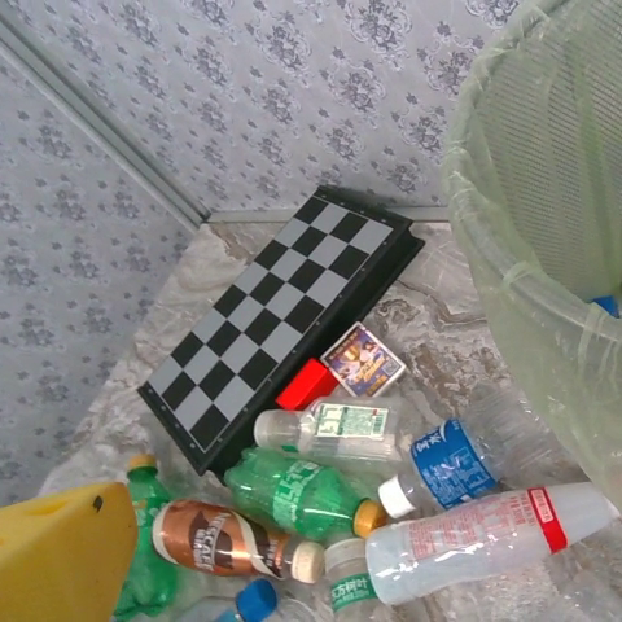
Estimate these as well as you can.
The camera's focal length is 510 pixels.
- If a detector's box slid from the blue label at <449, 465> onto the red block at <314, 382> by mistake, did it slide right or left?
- Left
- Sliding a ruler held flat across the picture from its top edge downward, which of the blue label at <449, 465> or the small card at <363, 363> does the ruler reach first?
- The small card
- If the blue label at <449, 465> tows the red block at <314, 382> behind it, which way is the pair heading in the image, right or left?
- Right
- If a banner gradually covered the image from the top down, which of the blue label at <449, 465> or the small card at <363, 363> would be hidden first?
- The small card
